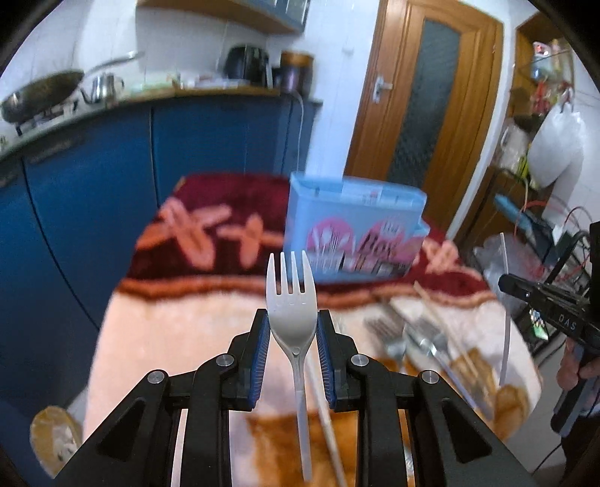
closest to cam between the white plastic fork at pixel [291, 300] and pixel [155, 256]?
white plastic fork at pixel [291, 300]
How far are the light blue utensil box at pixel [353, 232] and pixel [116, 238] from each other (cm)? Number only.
64.0
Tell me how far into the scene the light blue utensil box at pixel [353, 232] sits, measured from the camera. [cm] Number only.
24.1
